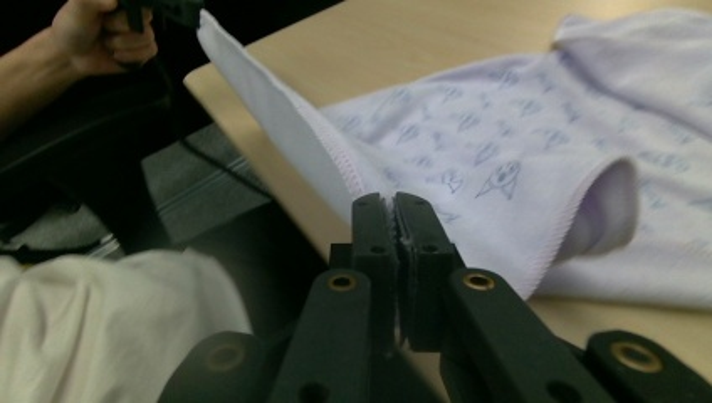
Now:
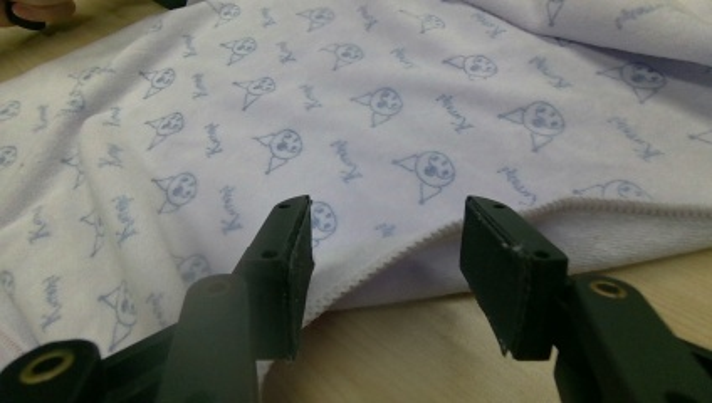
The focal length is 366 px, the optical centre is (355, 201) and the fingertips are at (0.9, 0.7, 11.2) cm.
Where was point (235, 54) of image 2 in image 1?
[464, 124]
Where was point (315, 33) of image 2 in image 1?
[527, 117]
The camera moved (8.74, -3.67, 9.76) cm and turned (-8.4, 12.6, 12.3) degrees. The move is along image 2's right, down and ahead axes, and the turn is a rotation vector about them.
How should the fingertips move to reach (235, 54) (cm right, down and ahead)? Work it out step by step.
Match in image 1: (464, 124)
Lens distortion: small
Corrected for the turn = (464, 124) rotated by (8.4, -12.6, -12.3) degrees = (359, 56)
Disparity in x = 359 − 235 = 124 px
Pixels from centre = 359 − 355 = 4 px
Depth = (focal length × move right − pixels from centre × move ahead) / disparity = (366 × 8.74 − 4 × 9.76) / 124 = (3198.84 − 39.04) / 124 = 3159.8 / 124 = 25.5 cm
Right of the camera = (x − centre x) × depth / focal length = (235 − 355) × 25.5 / 366 = -8.4 cm
Down from the camera = (y − centre y) × depth / focal length = (54 − 201) × 25.5 / 366 = -10.2 cm
From the fingertips = (right, down, depth) − fingertips = (-8.4, -10.2, 25.5) − (0.9, 0.7, 11.2) = (-9.3, -10.9, 14.3) cm
Would the fingertips close on that exact spot? no
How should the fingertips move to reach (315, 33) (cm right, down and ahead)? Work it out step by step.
Match in image 1: (527, 117)
Lens distortion: small
Corrected for the turn = (527, 117) rotated by (8.4, -12.6, -12.3) degrees = (417, 40)
Disparity in x = 417 − 315 = 102 px
Pixels from centre = 417 − 355 = 62 px
Depth = (focal length × move right − pixels from centre × move ahead) / disparity = (366 × 8.74 − 62 × 9.76) / 102 = (3198.84 − 605.12) / 102 = 2593.72 / 102 = 25.4 cm
Right of the camera = (x − centre x) × depth / focal length = (315 − 355) × 25.4 / 366 = -2.8 cm
Down from the camera = (y − centre y) × depth / focal length = (33 − 201) × 25.4 / 366 = -11.7 cm
From the fingertips = (right, down, depth) − fingertips = (-2.8, -11.7, 25.4) − (0.9, 0.7, 11.2) = (-3.7, -12.4, 14.2) cm
Would the fingertips close on that exact spot? no
